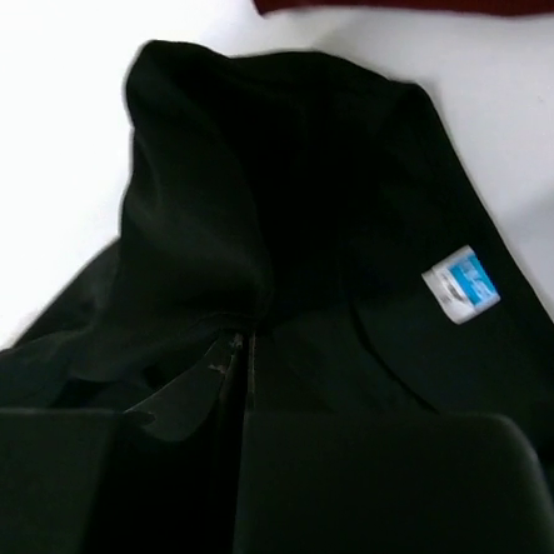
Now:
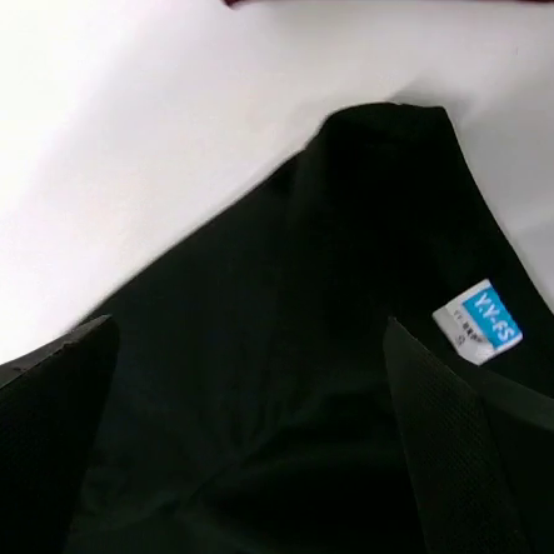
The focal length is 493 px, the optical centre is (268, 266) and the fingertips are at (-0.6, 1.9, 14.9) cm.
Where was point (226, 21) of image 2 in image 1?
[258, 28]
